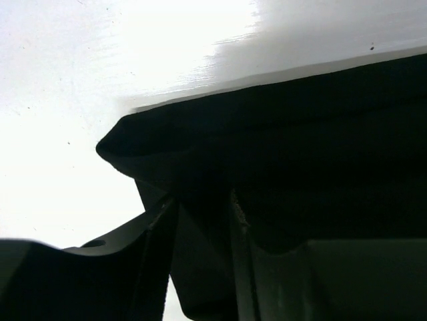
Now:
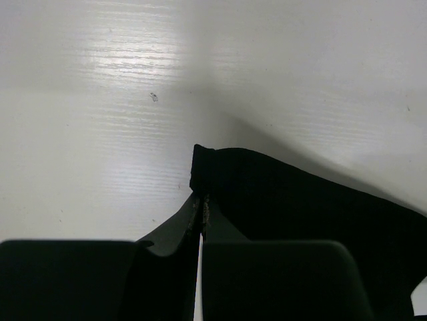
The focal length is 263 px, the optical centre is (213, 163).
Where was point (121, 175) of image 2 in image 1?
out of view
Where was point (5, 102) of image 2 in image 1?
out of view
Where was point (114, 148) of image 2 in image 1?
out of view
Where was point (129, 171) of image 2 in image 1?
out of view
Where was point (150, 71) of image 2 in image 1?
out of view
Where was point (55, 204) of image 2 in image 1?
out of view
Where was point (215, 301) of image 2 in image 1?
on the gripper
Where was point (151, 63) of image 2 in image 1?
out of view
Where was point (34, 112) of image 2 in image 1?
out of view
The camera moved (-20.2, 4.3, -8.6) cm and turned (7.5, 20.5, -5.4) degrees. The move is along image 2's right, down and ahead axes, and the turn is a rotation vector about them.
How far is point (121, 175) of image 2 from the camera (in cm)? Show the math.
Same point in image 1: out of view, so can't triangulate
Estimated depth ≈ 22.9 cm
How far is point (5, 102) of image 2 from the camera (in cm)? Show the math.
Same point in image 1: out of view, so can't triangulate
Estimated depth ≈ 19.8 cm
